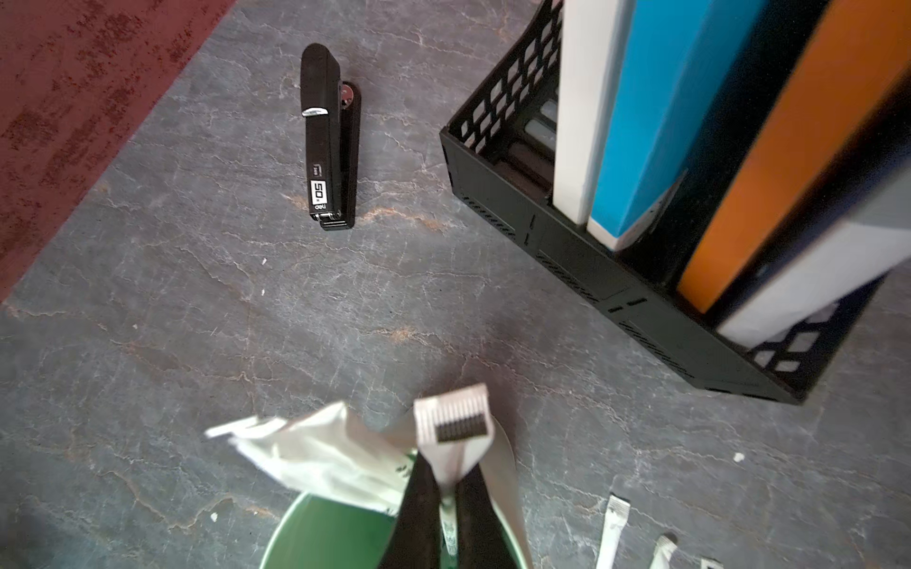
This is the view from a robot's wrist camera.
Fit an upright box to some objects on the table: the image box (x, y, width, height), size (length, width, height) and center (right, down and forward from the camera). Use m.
1. black stapler: [300, 43, 61, 187], [0.151, 0.034, 0.060], [-0.115, -0.126, 0.294] m

